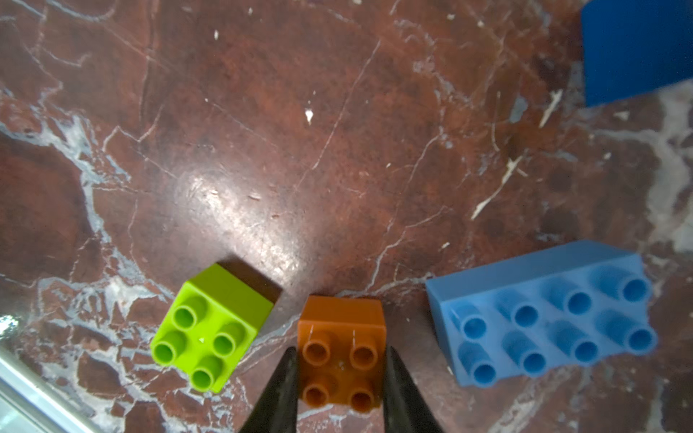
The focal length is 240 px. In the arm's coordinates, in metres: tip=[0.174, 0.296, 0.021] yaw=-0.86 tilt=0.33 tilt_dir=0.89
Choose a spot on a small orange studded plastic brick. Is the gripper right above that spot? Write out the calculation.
Small orange studded plastic brick: at (341, 326)
Where the gripper would land: (340, 357)
Gap right in the picture ≈ 0.000 m
Gap up in the picture ≈ 0.016 m
Picture right, in the arm's axes = (cos(yaw), sin(yaw)) = (cos(-0.86), sin(-0.86)) = (0.652, -0.758)
Picture up, in the arm's axes = (-sin(yaw), cos(yaw)) = (0.758, 0.652)
Move = gap right × picture right + gap up × picture up = 0.000 × (0.652, -0.758) + 0.016 × (0.758, 0.652) = (0.012, 0.010) m
Goal = tip + move = (0.174, 0.296) + (0.012, 0.010) = (0.186, 0.306) m
Length of the move = √(0.012² + 0.010²) = 0.016 m
Lined up (within 0.02 m)? 0.016 < 0.02, so yes
